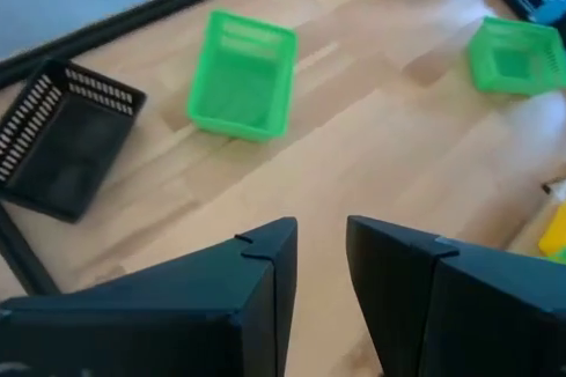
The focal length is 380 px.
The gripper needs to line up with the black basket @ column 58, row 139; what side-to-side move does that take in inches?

left 10.3

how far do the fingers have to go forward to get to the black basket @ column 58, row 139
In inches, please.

11.9

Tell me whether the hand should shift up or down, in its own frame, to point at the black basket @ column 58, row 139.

down

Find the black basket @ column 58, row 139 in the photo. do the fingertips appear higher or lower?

lower

